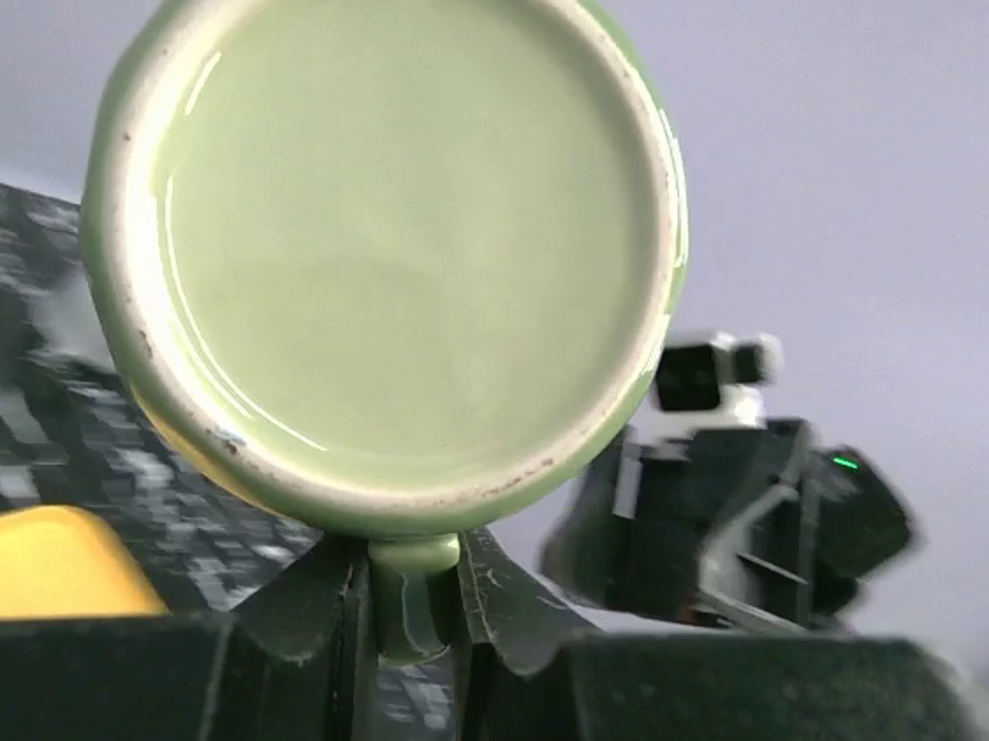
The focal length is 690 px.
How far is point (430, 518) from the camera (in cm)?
9.9
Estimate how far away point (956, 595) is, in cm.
70.0
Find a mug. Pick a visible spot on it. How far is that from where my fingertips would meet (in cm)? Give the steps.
Where the fingertips would meet: pixel (419, 517), depth ≈ 14.9 cm
Mug: pixel (384, 229), depth ≈ 10.0 cm
Ahead = object depth - fingertip depth = 10.0 - 14.9 = -4.9 cm
Right of the fingertips ≈ -0.5 cm
Down from the fingertips ≈ -4.8 cm
Total distance = √(ahead² + right² + down²) = √((-4.9)² + (-0.5)² + (-4.8)²) = 6.9 cm
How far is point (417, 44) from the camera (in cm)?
9.8
